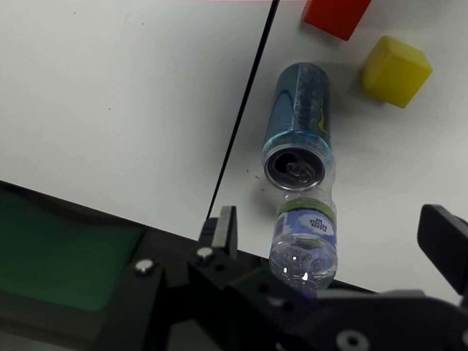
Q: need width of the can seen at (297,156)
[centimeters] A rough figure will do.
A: 6
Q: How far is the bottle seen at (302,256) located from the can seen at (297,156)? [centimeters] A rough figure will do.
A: 12
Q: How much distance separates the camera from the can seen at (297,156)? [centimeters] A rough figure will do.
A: 29
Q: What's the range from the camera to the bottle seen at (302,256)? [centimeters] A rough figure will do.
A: 35
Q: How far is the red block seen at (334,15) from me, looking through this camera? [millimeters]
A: 317
